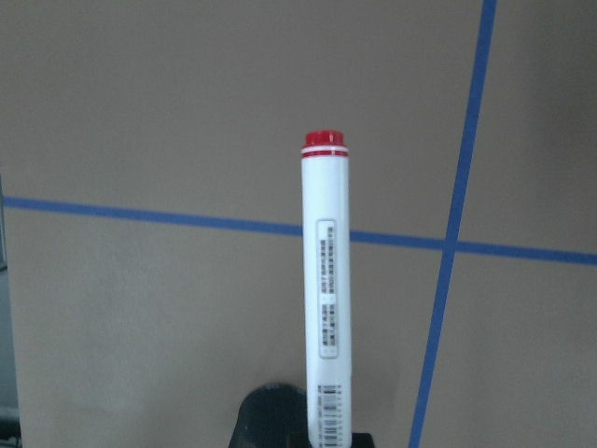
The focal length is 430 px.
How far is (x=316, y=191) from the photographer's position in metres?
0.129

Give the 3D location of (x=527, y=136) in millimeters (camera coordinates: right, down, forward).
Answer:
(184, -72, 348)

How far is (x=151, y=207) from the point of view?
0.386 metres

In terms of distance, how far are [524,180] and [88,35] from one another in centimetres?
37.5

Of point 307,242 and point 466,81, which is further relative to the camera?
point 466,81

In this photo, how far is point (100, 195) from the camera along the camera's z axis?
386mm

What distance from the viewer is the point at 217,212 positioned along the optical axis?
38.3 cm

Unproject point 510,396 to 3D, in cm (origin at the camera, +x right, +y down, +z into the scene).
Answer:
(20.8, 16.7, 42.4)

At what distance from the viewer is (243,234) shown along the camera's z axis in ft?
1.275

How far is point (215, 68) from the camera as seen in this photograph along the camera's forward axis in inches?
13.69

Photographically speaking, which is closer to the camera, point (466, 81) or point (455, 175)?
point (466, 81)

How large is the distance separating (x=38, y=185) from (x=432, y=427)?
444mm

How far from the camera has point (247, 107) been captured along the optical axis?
35.5 cm

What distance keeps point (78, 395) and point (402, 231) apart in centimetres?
37.0

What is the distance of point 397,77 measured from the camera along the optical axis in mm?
341

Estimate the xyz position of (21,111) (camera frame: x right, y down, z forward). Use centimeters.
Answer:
(-23.6, -9.7, 36.7)

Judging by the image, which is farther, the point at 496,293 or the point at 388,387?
the point at 388,387

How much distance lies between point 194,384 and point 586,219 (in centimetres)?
39.3

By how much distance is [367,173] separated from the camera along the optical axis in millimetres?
364

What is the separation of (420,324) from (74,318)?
1.099 ft

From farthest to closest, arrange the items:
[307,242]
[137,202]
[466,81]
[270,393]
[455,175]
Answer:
[270,393] > [137,202] > [455,175] > [466,81] > [307,242]

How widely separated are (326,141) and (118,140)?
0.295 m

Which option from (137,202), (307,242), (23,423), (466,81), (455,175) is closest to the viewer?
(307,242)
